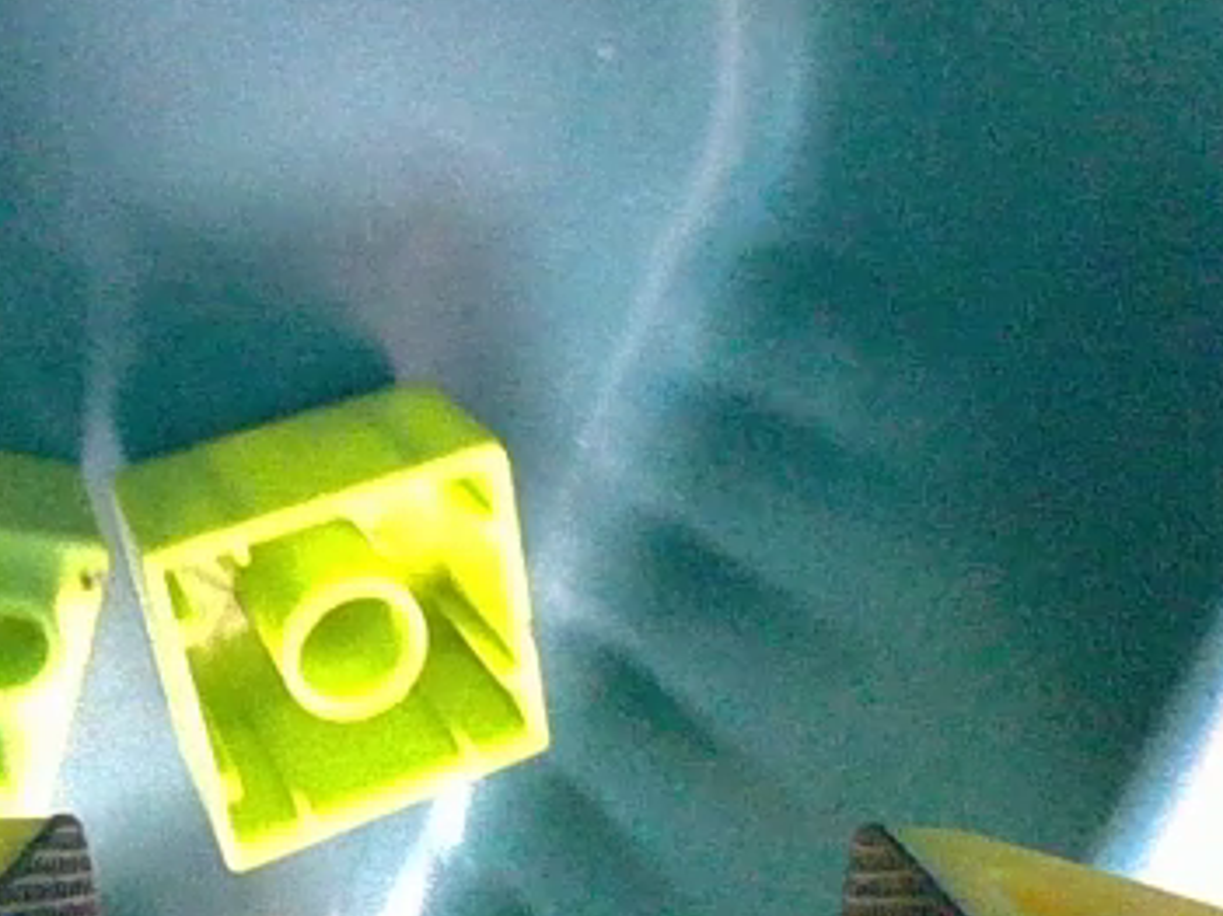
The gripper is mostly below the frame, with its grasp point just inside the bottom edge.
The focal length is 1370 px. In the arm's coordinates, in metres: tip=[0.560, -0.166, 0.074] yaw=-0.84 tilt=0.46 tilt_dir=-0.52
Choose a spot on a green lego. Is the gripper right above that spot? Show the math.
Green lego: pixel (330, 554)
Spot straight below the gripper: (328, 689)
Error right in the image ≈ 0.001 m
Error up in the image ≈ 0.012 m
Image right, in the arm's axes = (cos(yaw), sin(yaw)) = (cos(-0.84), sin(-0.84)) = (0.667, -0.745)
Image up, in the arm's axes = (-sin(yaw), cos(yaw)) = (0.745, 0.667)
Move = error right * image right + error up * image up = 0.001 * (0.667, -0.745) + 0.012 * (0.745, 0.667) = (0.010, 0.007) m
Target = tip + move = (0.560, -0.166) + (0.010, 0.007) = (0.570, -0.159) m
Distance to move = sqrt(0.010^2 + 0.007^2) = 0.012 m
Lined up (within 0.02 m)? 0.012 < 0.02, so yes
